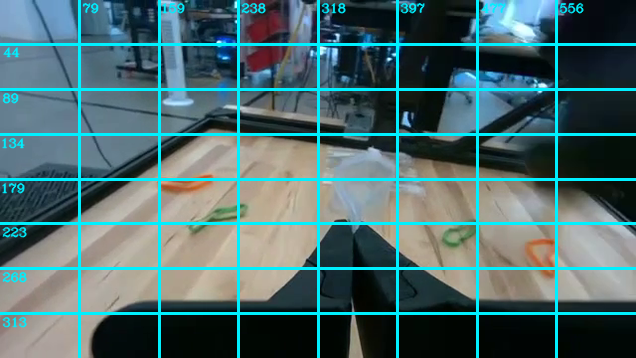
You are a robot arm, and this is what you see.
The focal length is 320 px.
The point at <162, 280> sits 307 mm from the camera.
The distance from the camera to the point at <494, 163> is 620 mm.
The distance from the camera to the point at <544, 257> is 393 mm.
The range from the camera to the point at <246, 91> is 3897 mm.
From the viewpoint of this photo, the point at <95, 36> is 4961 mm away.
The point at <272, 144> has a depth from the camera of 635 mm.
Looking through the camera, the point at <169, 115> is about 2973 mm away.
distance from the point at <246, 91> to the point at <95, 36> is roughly 3054 mm
